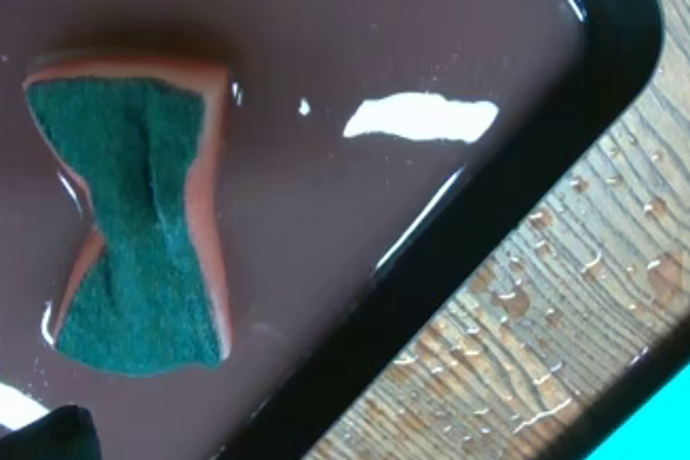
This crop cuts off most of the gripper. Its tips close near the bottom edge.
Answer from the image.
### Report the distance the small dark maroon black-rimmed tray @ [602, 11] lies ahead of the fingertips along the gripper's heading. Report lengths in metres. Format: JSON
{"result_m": 0.167}

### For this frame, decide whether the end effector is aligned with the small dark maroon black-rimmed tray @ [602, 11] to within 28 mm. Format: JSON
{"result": false}

